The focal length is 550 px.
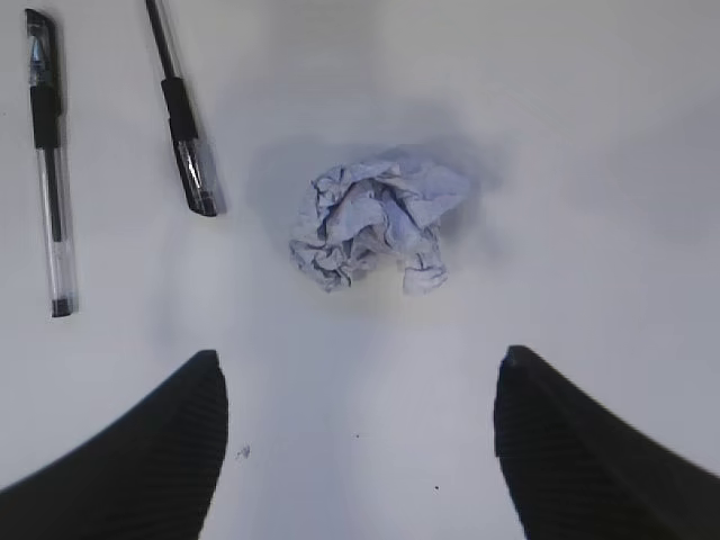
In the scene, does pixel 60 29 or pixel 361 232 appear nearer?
pixel 361 232

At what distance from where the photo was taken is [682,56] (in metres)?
0.252

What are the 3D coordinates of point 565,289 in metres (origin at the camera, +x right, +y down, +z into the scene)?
(0.095, 0.019, 0.258)

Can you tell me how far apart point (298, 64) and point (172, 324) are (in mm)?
141

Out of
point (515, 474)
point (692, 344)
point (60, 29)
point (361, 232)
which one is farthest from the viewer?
point (60, 29)

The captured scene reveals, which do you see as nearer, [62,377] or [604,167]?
[604,167]

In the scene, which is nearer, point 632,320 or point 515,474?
point 515,474

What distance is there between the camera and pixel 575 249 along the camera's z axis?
0.257 m

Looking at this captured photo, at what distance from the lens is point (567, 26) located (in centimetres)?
25.6

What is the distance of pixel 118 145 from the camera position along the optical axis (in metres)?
0.275

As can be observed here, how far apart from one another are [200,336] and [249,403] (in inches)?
1.59

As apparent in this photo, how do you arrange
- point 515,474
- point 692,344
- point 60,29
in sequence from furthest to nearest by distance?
1. point 60,29
2. point 692,344
3. point 515,474

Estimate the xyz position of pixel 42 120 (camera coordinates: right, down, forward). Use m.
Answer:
(-0.155, -0.062, 0.270)

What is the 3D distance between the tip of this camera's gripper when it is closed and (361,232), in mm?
110

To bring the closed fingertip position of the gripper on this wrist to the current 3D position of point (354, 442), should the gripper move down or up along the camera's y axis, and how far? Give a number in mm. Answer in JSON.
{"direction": "down", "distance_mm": 69}

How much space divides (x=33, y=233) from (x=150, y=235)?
0.060 metres

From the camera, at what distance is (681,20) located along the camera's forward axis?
0.252m

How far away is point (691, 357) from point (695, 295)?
0.093 feet

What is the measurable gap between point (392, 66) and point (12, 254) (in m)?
0.211

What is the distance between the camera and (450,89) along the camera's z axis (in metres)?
0.261

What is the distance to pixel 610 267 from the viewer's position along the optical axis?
25.6cm

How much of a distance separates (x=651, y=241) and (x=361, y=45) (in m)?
0.163

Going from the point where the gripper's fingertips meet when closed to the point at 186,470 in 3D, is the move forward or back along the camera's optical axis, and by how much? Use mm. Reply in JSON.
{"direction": "back", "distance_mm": 26}

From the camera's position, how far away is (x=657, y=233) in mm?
254

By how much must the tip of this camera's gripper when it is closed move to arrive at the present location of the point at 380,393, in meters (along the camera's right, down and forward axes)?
(0.010, 0.044, 0.146)

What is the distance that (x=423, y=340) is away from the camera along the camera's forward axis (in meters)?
0.264

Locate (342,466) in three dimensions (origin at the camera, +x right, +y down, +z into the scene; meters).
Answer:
(-0.010, 0.106, 0.270)
